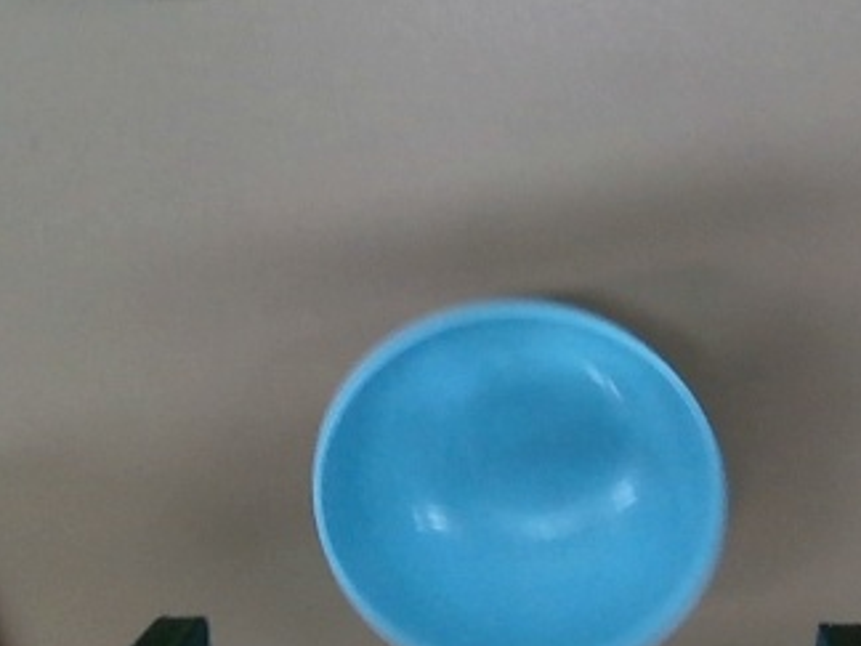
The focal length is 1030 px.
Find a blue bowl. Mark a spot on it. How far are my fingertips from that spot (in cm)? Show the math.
Where the fingertips would meet: pixel (517, 645), depth ≈ 16.4 cm
Blue bowl: pixel (524, 490), depth ≈ 38.1 cm
Ahead = object depth − fingertip depth = 38.1 − 16.4 = 21.7 cm
Right of the fingertips ≈ -1.1 cm
Down from the fingertips ≈ 2.4 cm
Straight-line distance = √(ahead² + right² + down²) = √(21.7² + (-1.1)² + 2.4²) = 21.9 cm
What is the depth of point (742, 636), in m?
0.41
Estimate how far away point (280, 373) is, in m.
0.39
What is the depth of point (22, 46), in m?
0.36
